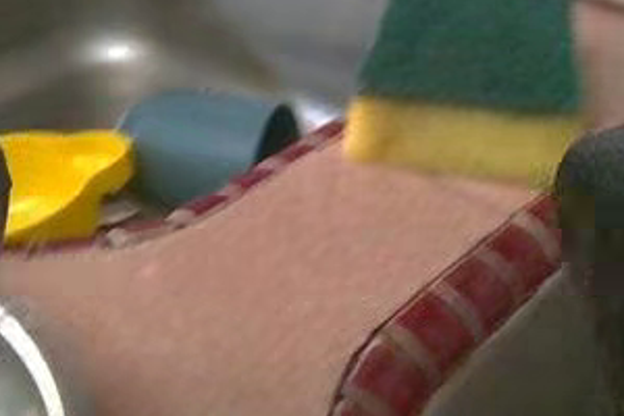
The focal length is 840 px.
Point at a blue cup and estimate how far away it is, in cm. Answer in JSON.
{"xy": [194, 138], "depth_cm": 44.4}
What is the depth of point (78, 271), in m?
0.22
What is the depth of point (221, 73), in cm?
59.7
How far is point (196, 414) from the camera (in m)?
0.17
